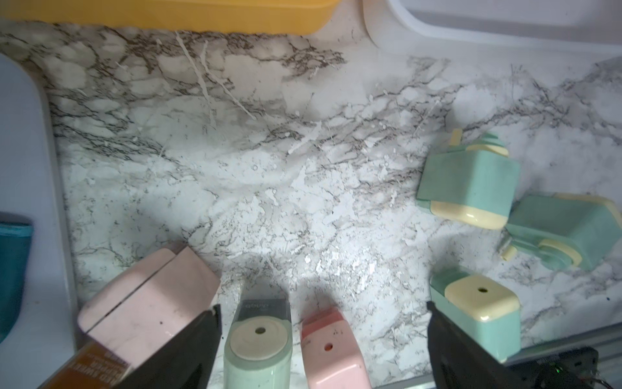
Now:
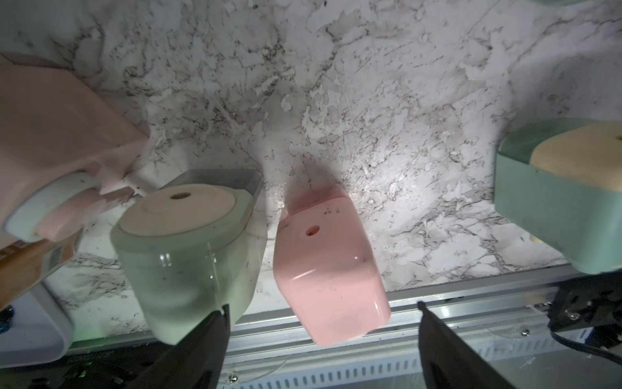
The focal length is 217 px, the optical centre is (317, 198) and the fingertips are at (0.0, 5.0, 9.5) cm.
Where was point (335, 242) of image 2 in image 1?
[343, 357]
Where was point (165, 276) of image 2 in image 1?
[259, 384]
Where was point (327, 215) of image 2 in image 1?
[335, 335]
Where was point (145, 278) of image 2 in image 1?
[247, 386]
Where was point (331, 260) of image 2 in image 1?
[342, 368]
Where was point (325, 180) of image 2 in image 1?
[327, 303]
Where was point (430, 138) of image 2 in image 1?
[390, 276]
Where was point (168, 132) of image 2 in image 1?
[233, 275]
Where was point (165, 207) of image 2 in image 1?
[256, 339]
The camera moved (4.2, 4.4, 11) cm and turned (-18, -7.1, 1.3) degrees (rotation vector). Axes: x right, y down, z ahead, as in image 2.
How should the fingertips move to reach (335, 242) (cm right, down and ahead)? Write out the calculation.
In image 1: (343, 357)
Lens distortion: small
Corrected for the turn = (343, 357) rotated by (18, 7.1, -1.3) degrees = (367, 271)
Parallax in x = 367 - 335 = 32 px
Pixels from centre = 367 - 317 = 50 px
Depth = (focal length × move right - pixels from centre × move ahead) / parallax = (217 × 4.2 - 50 × 11) / 32 = (911.4 - 550) / 32 = 361.4 / 32 = 11.3 cm
Right of the camera = (x - centre x) × depth / focal length = (335 - 317) × 11.3 / 217 = 0.9 cm
Down from the camera = (y - centre y) × depth / focal length = (242 - 198) × 11.3 / 217 = 2.3 cm
Offset = (right, down, depth) - fingertips = (0.9, 2.3, 11.3) - (0.0, 5.0, 9.5) = (0.9, -2.7, 1.8) cm
Is that point where the fingertips would close? no
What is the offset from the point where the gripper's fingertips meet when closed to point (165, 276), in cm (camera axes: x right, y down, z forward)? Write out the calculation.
In image 1: (259, 384)
Lens distortion: small
Corrected for the turn = (259, 384) rotated by (18, 7.1, -1.3) degrees = (297, 287)
Parallax in x = 297 - 165 = 132 px
Pixels from centre = 297 - 317 = -20 px
Depth = (focal length × move right - pixels from centre × move ahead) / parallax = (217 × 4.2 - (-20) × 11) / 132 = (911.4 - (-220)) / 132 = 1131.4 / 132 = 8.6 cm
Right of the camera ≈ -6.0 cm
Down from the camera ≈ 2.9 cm
Offset = (right, down, depth) - fingertips = (-6.0, 2.9, 8.6) - (0.0, 5.0, 9.5) = (-6.0, -2.1, -0.9) cm
Is that point where the fingertips would close? no
